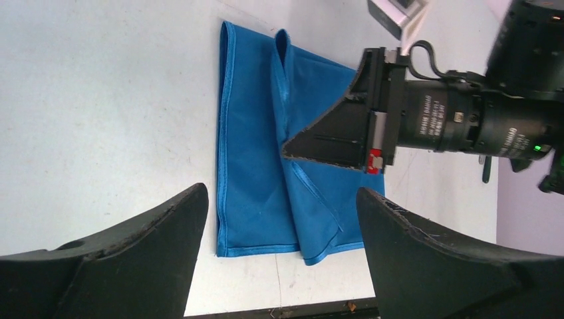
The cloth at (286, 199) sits 16.6 centimeters from the gripper's fingertips.
